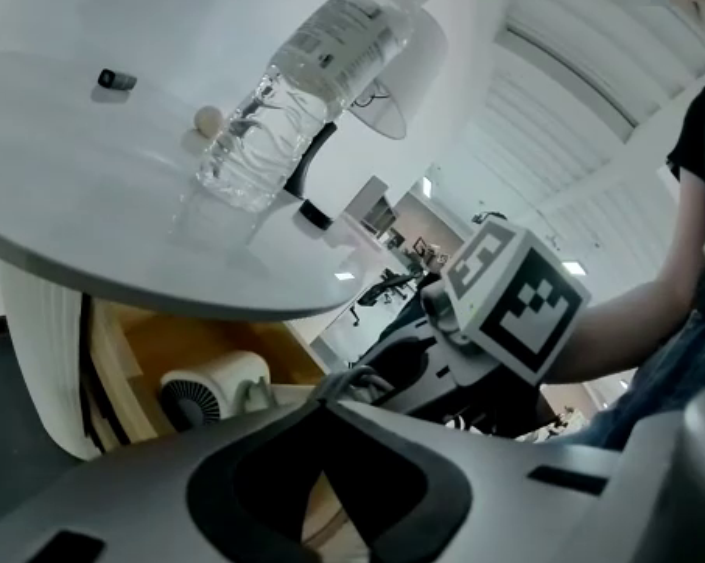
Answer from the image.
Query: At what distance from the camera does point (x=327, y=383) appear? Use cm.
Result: I'd say 16.6 centimetres.
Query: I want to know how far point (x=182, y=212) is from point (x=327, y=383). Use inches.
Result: Somewhere around 5.8 inches.
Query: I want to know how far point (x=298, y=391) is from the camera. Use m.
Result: It's about 0.170 metres away.
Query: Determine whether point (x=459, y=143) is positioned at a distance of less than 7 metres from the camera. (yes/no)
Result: Yes.
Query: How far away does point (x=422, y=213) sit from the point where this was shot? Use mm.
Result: Approximately 4733 millimetres.
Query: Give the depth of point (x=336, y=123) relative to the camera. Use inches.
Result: Somewhere near 33.6 inches.
